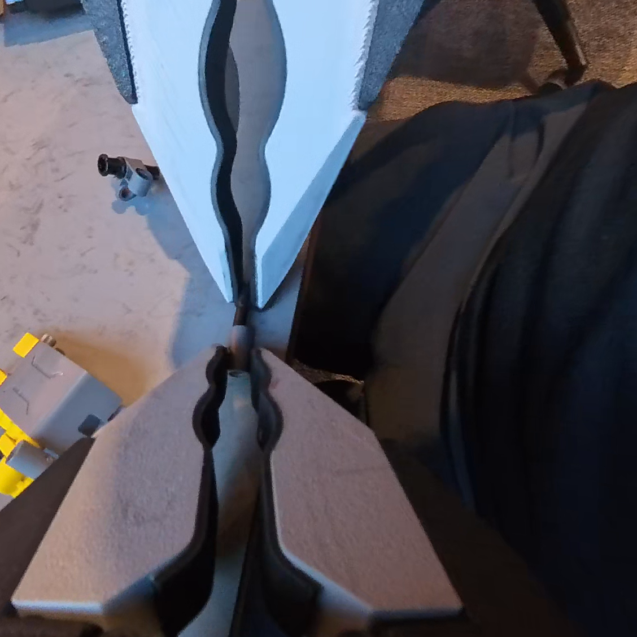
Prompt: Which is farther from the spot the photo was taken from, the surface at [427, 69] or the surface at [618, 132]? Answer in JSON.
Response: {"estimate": "surface at [427, 69]"}

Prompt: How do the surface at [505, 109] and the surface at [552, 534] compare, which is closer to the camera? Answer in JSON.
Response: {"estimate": "surface at [552, 534]"}

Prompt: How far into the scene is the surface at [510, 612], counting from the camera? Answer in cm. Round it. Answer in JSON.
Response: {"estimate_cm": 6}

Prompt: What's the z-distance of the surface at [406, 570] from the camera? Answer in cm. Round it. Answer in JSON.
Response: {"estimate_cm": 7}

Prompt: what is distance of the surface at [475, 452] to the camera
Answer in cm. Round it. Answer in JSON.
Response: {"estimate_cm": 23}

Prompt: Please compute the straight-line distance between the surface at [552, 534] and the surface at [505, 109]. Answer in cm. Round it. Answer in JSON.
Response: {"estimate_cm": 25}

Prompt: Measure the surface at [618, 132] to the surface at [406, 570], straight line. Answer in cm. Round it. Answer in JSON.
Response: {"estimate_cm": 21}

